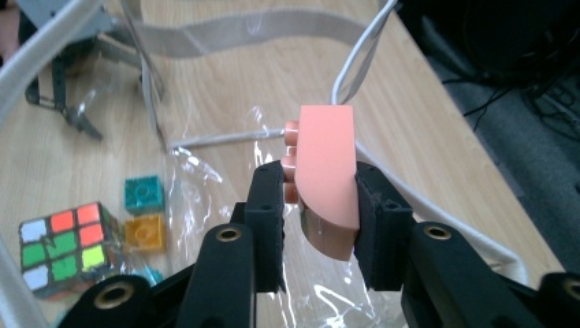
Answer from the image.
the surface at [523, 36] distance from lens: 1.26 m
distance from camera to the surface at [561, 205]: 1.20 m
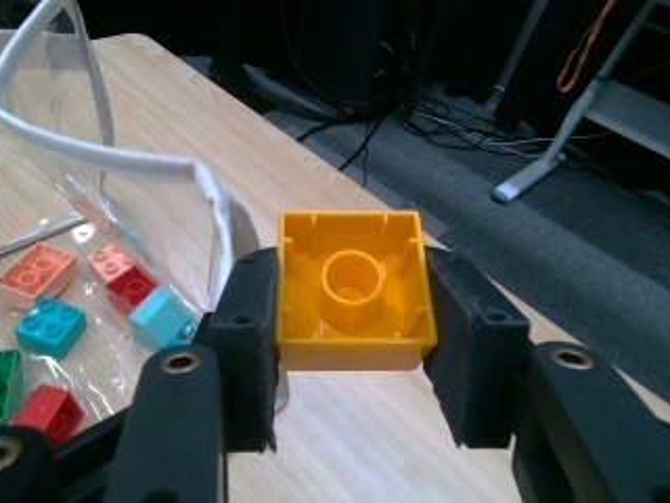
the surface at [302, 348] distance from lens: 0.09 m
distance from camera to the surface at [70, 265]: 0.33 m
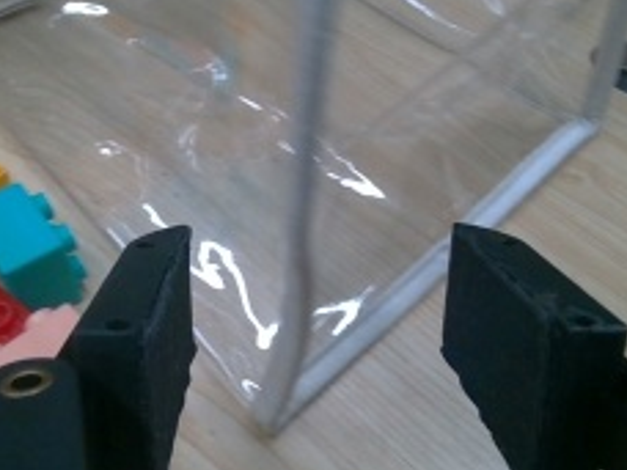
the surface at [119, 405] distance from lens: 0.07 m
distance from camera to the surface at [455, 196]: 0.24 m
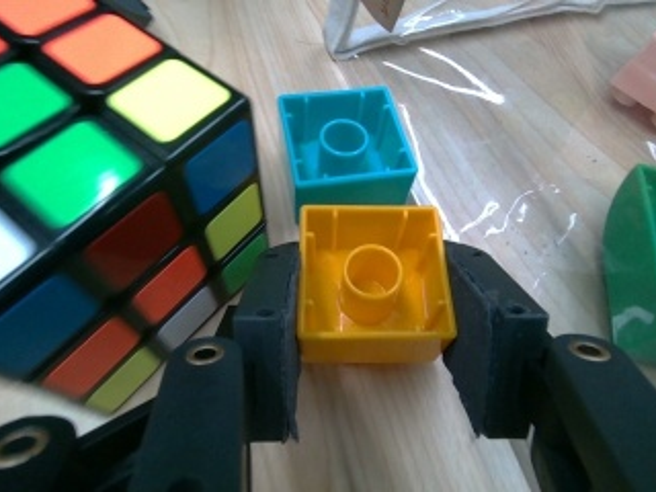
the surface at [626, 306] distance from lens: 0.11 m
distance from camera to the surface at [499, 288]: 0.07 m
